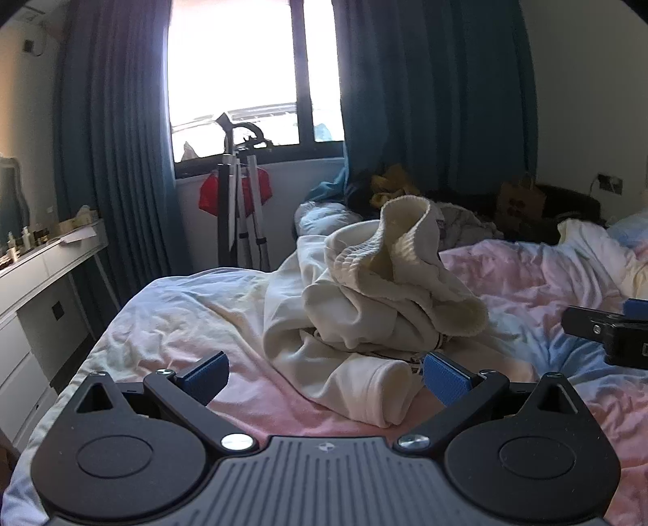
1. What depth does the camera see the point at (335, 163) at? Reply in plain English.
The point at (335, 163) lies at roughly 5.3 feet from the camera.
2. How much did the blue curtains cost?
I can't tell the price of the curtains from a photo.
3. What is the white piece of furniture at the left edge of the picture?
It is a white dressing table or desk with drawers.
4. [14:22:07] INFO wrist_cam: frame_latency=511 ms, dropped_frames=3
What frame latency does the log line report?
The log line reports a frame latency of 511 ms.
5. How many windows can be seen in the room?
There is one window.
